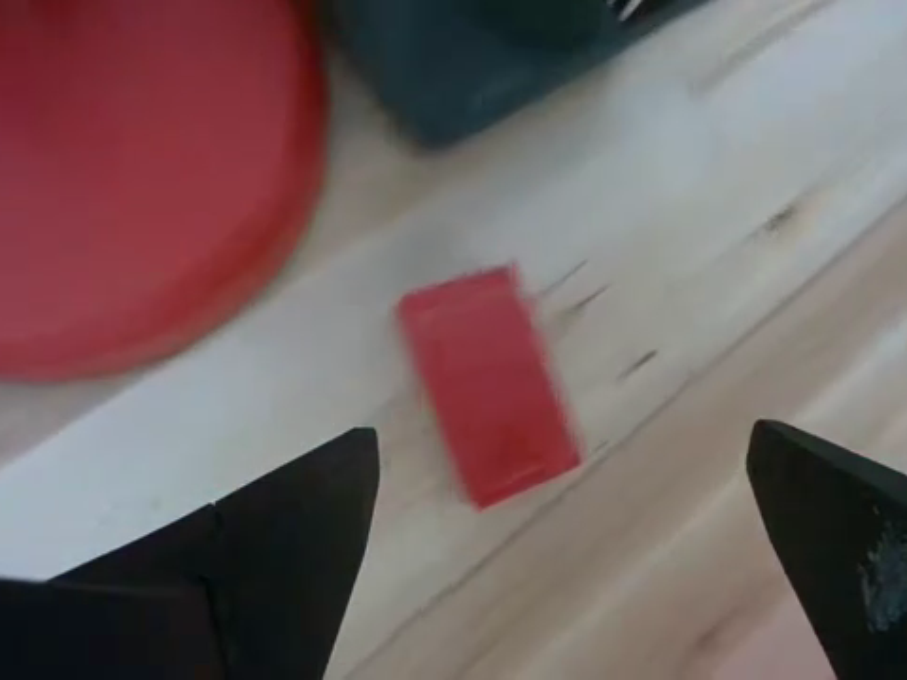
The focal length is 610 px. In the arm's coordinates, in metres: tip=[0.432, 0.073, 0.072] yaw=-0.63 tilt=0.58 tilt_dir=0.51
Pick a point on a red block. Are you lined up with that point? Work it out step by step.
Red block: at (488, 384)
Going straight down, the gripper lands at: (494, 453)
Offset right in the image ≈ -0.001 m
Offset up in the image ≈ 0.019 m
Image right, in the arm's axes = (cos(yaw), sin(yaw)) = (cos(-0.63), sin(-0.63)) = (0.808, -0.589)
Image up, in the arm's axes = (-sin(yaw), cos(yaw)) = (0.589, 0.808)
Move = offset right * image right + offset up * image up = -0.001 * (0.808, -0.589) + 0.019 * (0.589, 0.808) = (0.010, 0.016) m
Target = tip + move = (0.432, 0.073) + (0.010, 0.016) = (0.442, 0.089) m
Distance to move = sqrt(0.010^2 + 0.016^2) = 0.019 m
Lined up (within 0.02 m)? 0.019 < 0.02, so yes
